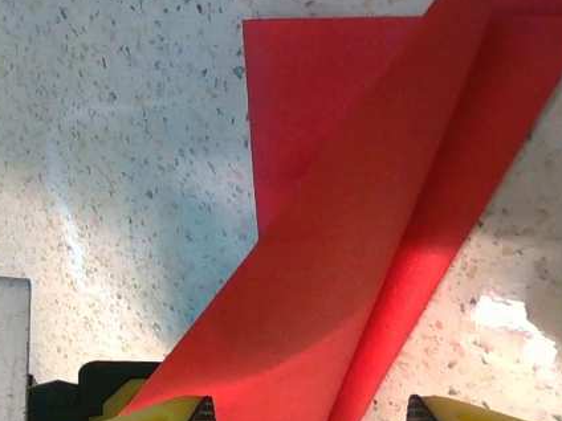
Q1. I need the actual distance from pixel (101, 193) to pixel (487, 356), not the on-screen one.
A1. about 16.7cm

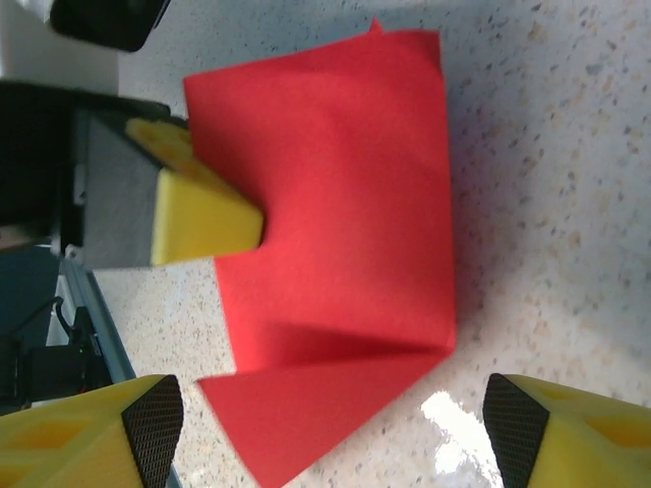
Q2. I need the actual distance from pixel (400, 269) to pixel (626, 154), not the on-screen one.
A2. about 7.3cm

